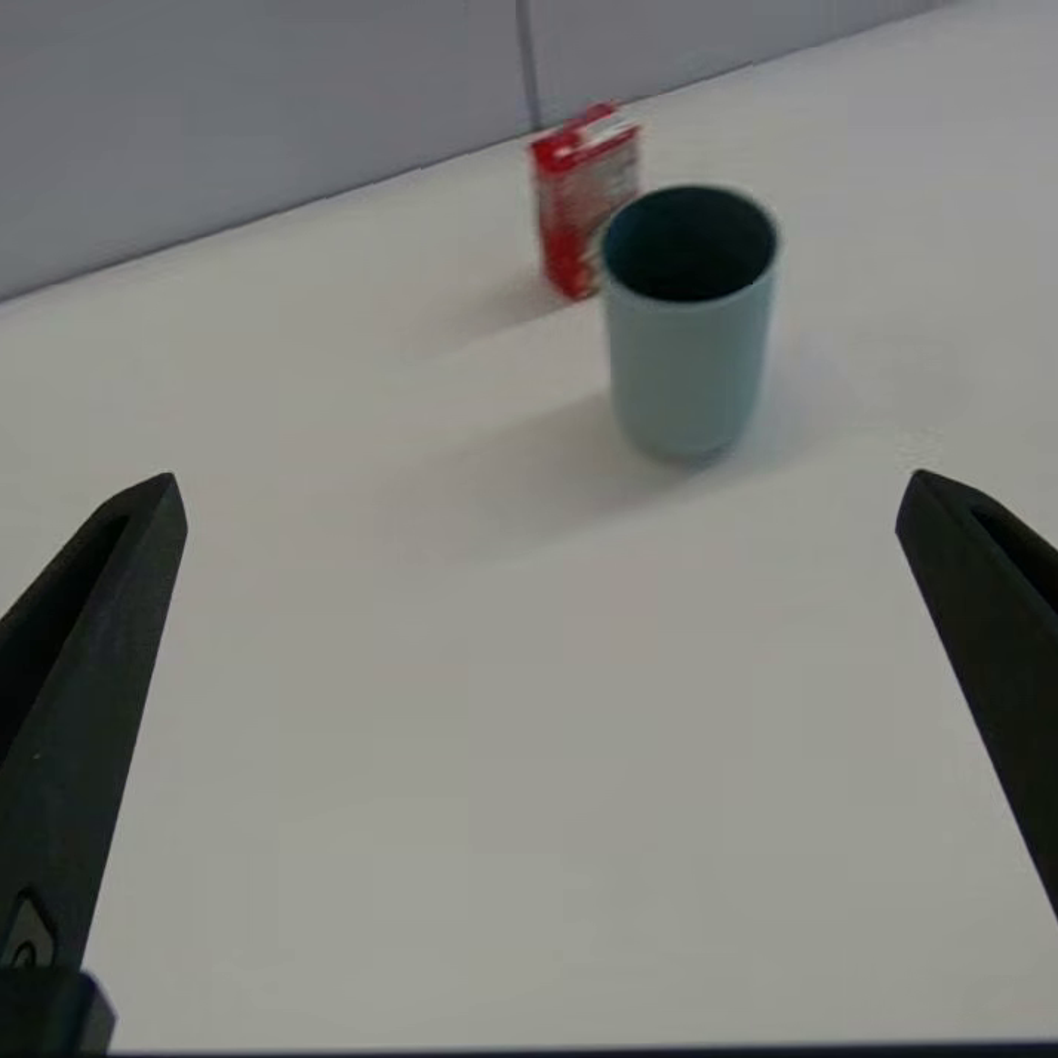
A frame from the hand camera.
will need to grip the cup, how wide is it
6.4cm
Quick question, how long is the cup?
11.6cm
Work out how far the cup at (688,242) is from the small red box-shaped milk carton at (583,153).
7.6cm
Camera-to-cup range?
40.6cm
